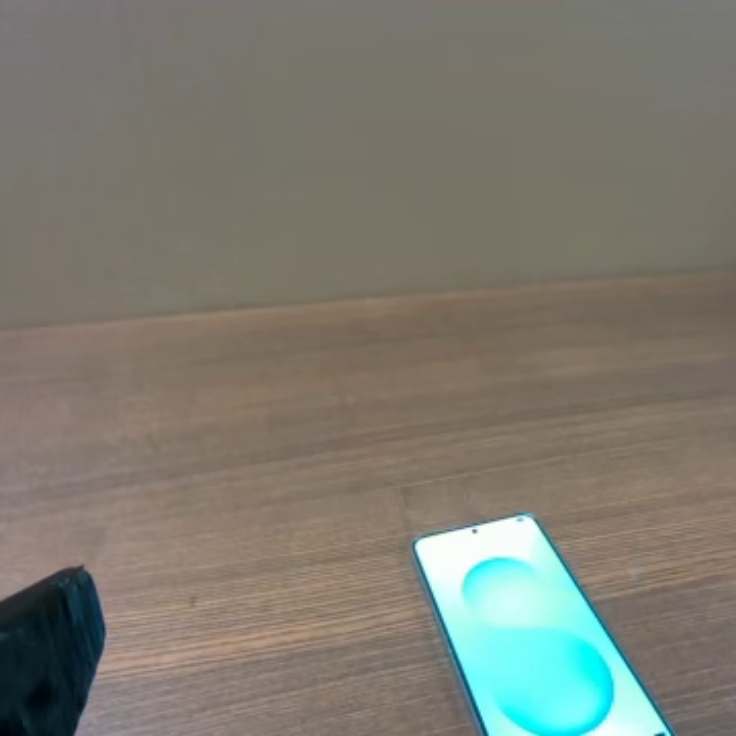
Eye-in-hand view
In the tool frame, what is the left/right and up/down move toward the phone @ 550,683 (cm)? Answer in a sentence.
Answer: To point right at the phone @ 550,683, I need to shift 4.9 cm right and 16.2 cm down.
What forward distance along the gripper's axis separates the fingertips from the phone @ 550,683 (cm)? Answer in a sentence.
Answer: The along-axis distance from the fingertips to the phone @ 550,683 works out to 11.5 cm.
